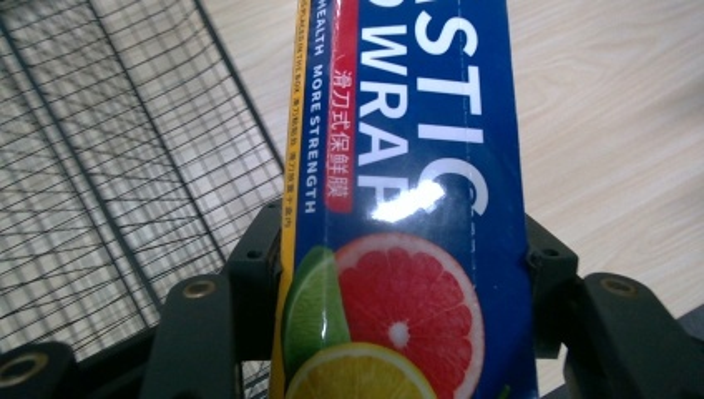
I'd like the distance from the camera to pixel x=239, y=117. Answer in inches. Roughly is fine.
12

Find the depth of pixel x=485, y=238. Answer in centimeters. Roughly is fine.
7

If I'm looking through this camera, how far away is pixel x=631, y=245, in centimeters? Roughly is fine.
33

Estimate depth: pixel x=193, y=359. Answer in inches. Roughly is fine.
2

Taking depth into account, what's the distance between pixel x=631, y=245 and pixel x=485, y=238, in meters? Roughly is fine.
0.34

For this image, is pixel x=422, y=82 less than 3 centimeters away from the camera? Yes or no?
No

